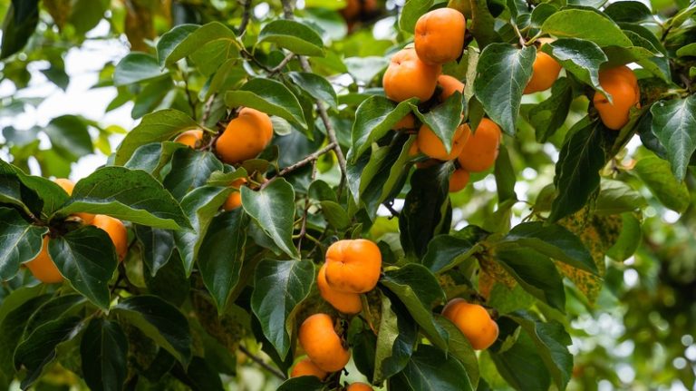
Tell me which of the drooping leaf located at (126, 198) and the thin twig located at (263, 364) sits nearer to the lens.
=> Looks like the drooping leaf.
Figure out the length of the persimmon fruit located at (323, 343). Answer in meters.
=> Approximately 0.061 m.
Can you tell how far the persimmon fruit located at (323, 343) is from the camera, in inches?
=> It's roughly 52.9 in from the lens.
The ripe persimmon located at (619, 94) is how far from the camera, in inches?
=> About 54.0 in.
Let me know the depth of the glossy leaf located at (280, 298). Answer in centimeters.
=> Approximately 135.6 cm.
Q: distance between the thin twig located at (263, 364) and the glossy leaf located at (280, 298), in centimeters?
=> Looks like 51.2 cm.
